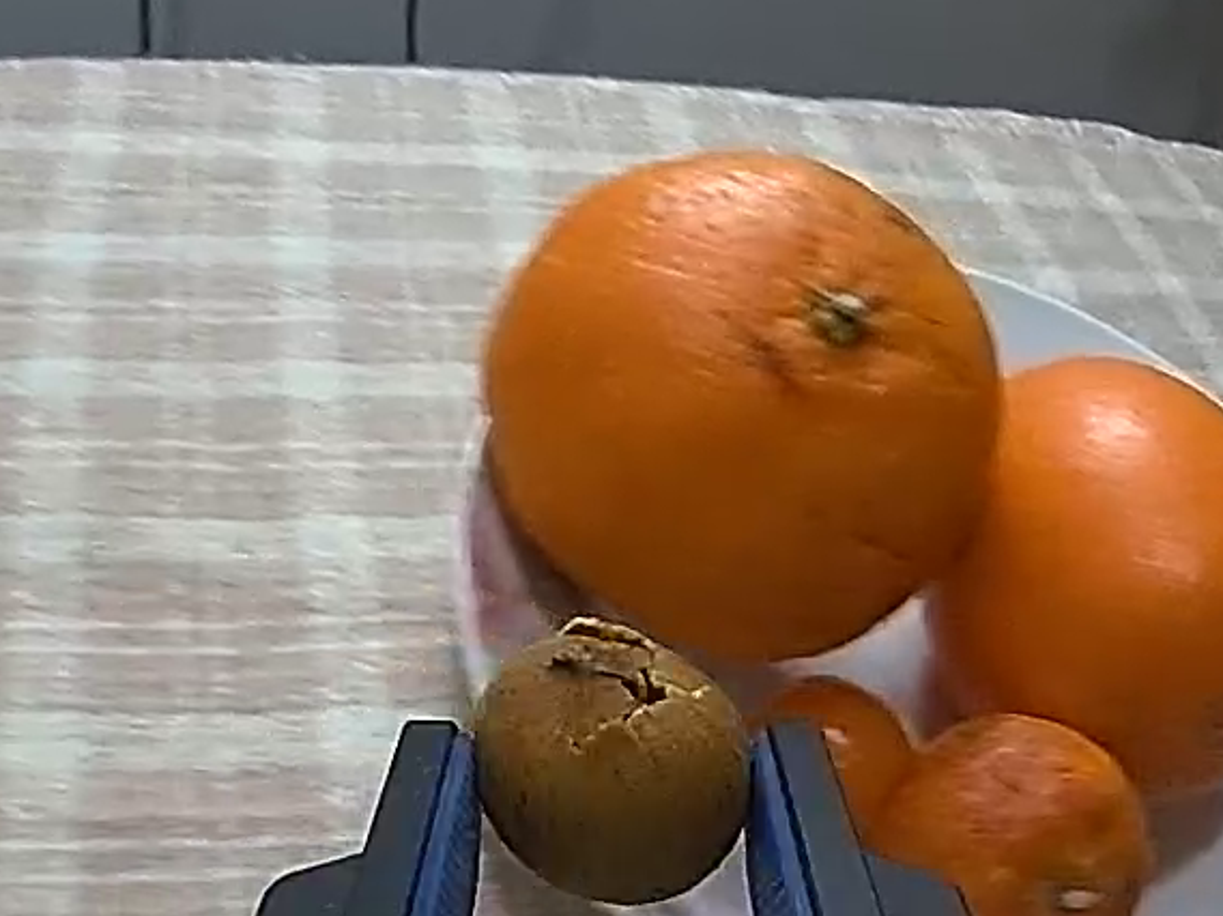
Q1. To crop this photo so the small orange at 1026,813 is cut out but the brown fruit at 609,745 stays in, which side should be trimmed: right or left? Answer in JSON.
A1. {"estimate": "right"}

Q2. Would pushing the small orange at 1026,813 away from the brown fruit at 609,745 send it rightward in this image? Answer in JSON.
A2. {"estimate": "yes"}

